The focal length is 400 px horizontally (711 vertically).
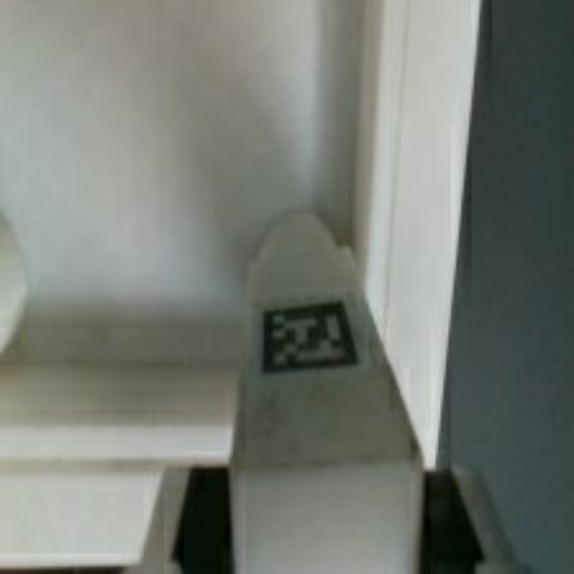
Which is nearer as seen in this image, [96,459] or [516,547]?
[96,459]

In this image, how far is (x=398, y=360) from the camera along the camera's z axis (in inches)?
5.25

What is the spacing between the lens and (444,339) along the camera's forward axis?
0.133 meters

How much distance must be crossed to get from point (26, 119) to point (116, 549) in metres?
0.087

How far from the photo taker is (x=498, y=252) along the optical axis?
15.9 centimetres

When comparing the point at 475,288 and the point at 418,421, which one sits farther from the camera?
the point at 475,288

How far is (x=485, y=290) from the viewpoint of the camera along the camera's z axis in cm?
16.2

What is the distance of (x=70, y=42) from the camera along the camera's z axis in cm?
13.4

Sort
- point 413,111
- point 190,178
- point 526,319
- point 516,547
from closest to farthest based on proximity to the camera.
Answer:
point 413,111 → point 190,178 → point 526,319 → point 516,547

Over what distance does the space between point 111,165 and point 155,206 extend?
0.016 m

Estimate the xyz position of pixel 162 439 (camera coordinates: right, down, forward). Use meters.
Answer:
(-0.042, 0.029, 0.132)

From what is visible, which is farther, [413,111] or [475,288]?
[475,288]

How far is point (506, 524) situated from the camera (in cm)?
18.3

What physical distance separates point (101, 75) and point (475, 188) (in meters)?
0.136

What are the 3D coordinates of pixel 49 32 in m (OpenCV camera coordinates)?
(-0.079, -0.046, 0.133)

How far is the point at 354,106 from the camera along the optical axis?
0.143 metres

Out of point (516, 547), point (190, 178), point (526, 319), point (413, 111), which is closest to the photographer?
point (413, 111)

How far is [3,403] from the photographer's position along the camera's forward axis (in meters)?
0.136

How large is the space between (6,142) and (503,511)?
0.702 ft

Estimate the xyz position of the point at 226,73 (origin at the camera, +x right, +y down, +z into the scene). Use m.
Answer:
(-0.022, -0.041, 0.139)

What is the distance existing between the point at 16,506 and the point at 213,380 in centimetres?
6.7

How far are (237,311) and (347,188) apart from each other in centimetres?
4.9

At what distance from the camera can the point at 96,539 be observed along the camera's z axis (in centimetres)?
13.6
